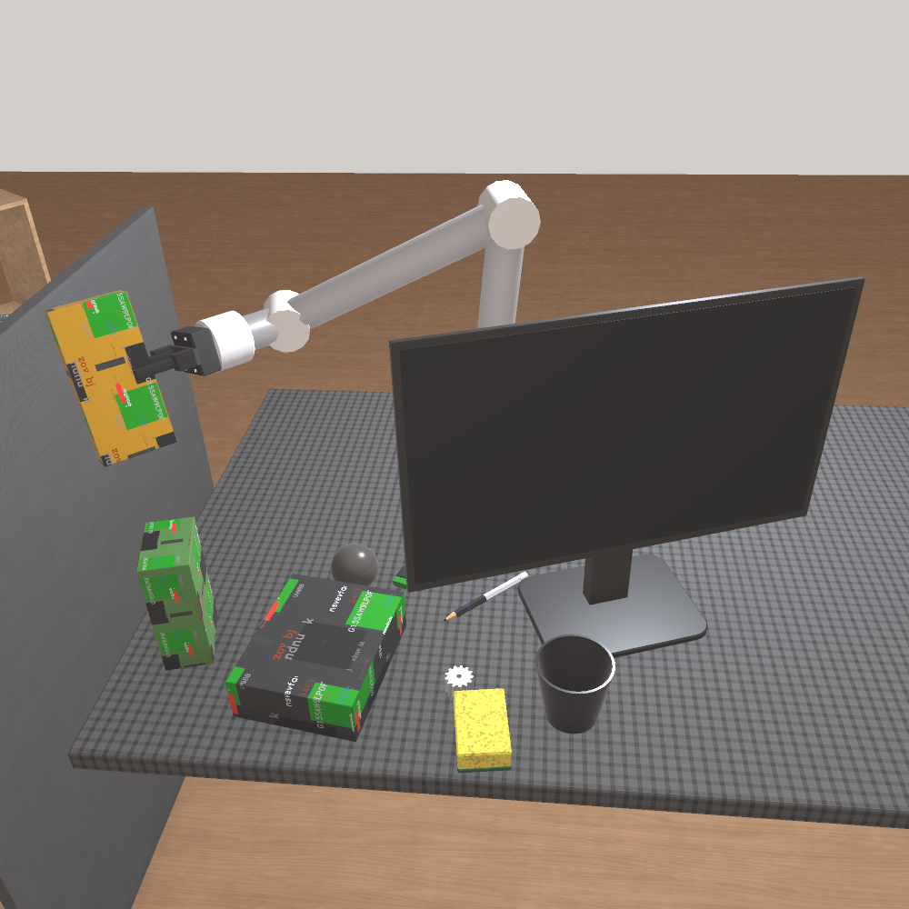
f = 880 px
3D dist the cup at pixel [574, 674] to the box at pixel [108, 376] (inches) = 26.6
3D dist the spot at pixel [546, 234] to the spot at pixel [352, 731] (inches) = 144.2
3D dist the spot at pixel [529, 588] to the spot at pixel [495, 592] (inches) = 1.8
3D dist the spot at pixel [350, 596] to the spot at pixel [510, 257] (inches) = 18.8
viewer distance to the cup at pixel [574, 674] (inches) = 41.9
